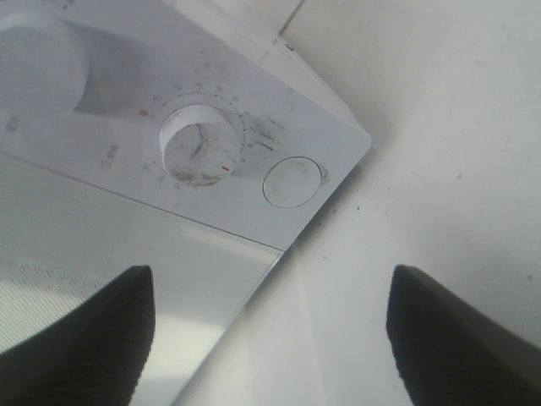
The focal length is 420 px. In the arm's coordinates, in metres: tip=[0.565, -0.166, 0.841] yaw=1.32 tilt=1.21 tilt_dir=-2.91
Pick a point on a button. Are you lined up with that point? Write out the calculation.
Button: pixel (292, 182)
Spot straight below the gripper: (467, 356)
Offset right in the picture ≈ -0.053 m
Offset up in the picture ≈ 0.099 m
Picture right, in the arm's axes = (cos(yaw), sin(yaw)) = (cos(1.32), sin(1.32)) = (0.248, 0.969)
Picture up, in the arm's axes = (-sin(yaw), cos(yaw)) = (-0.969, 0.248)
Move = offset right · picture right + offset up · picture up = -0.053 · (0.248, 0.969) + 0.099 · (-0.969, 0.248) = (-0.109, -0.027) m
New position = tip + move = (0.565, -0.166) + (-0.109, -0.027) = (0.456, -0.193) m
Distance to move = √((-0.109)² + (-0.027)²) = 0.112 m
Lined up (within 0.02 m)? 0.112 ≥ 0.02, so no
